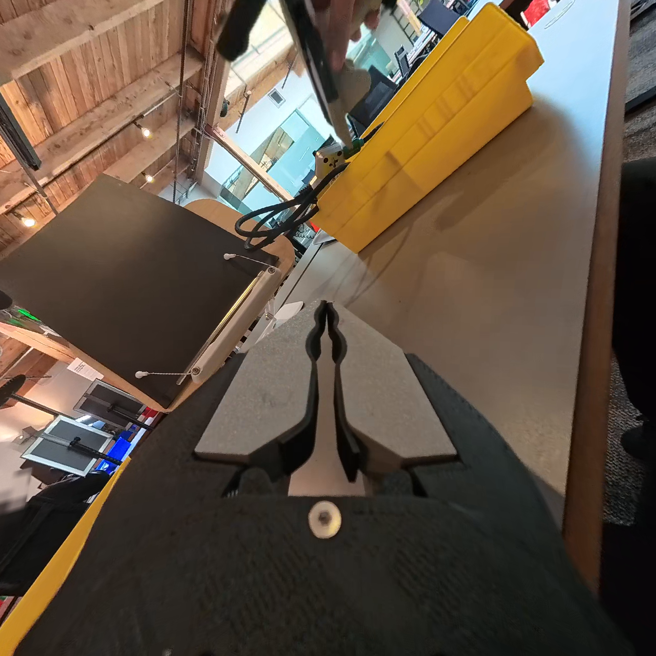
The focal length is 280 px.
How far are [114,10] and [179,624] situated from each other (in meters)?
4.568

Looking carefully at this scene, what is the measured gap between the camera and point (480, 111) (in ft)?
0.963

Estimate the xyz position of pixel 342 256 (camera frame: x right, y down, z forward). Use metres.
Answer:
(0.027, -0.134, 0.518)

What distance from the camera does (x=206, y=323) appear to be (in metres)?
0.428

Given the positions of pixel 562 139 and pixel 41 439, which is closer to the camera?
pixel 562 139

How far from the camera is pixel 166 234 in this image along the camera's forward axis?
0.488 meters

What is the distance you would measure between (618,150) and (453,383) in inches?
7.66

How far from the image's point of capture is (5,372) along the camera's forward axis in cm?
491.8

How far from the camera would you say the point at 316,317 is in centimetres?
11.7

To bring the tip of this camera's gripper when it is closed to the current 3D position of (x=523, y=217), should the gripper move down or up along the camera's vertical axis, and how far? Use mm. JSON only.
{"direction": "up", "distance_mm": 65}

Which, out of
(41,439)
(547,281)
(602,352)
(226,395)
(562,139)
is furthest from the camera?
(41,439)

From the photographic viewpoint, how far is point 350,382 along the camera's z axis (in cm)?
8.4

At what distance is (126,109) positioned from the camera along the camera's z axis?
3723mm

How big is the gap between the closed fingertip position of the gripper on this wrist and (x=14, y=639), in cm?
42.7

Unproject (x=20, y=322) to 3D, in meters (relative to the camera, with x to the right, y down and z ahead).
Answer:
(-4.582, -0.084, 4.103)

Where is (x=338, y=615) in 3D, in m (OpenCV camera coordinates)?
(0.002, 0.042, 0.040)

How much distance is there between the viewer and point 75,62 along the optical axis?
2954 millimetres

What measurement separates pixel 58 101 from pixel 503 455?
5.014 m

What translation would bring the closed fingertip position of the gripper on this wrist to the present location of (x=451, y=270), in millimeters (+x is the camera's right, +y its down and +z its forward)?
(102, -33, 74)

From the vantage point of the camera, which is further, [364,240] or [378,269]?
[364,240]

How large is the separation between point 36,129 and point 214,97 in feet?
9.376

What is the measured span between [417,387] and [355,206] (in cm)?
36.4

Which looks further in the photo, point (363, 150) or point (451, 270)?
point (363, 150)

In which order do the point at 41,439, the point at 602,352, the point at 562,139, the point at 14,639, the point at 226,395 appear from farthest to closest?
the point at 41,439 → the point at 14,639 → the point at 562,139 → the point at 602,352 → the point at 226,395

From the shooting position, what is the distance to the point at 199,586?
0.139 feet

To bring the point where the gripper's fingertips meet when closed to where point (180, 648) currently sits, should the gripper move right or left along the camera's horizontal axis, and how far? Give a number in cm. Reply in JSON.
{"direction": "left", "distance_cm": 1.9}

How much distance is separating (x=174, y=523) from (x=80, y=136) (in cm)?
516.0
